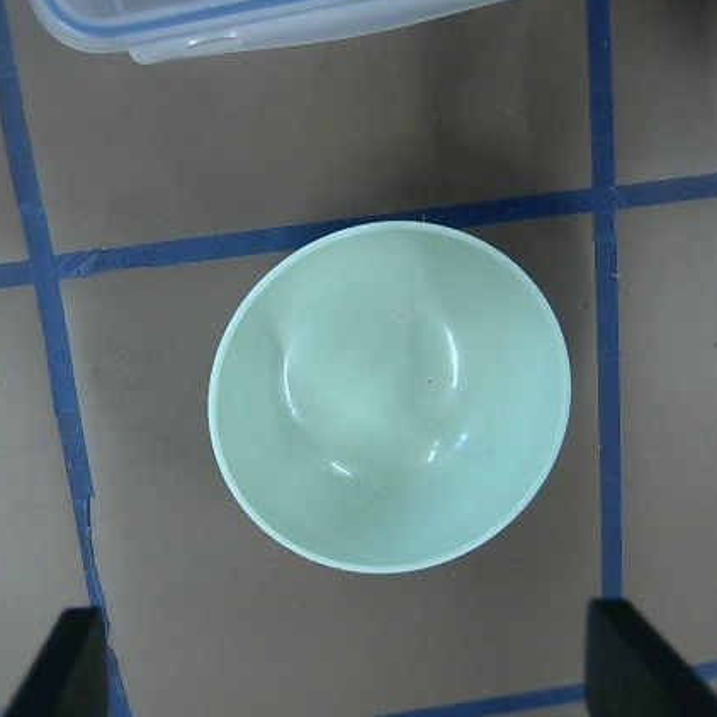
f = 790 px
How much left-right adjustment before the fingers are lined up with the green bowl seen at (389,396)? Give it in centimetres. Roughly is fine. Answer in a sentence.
Centering the tool tip on the green bowl seen at (389,396) calls for a sideways translation of 3 cm right.
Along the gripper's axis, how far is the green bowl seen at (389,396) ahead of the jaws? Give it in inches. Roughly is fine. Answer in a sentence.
The gripper's remaining advance to be level with the green bowl seen at (389,396) is 7 in.
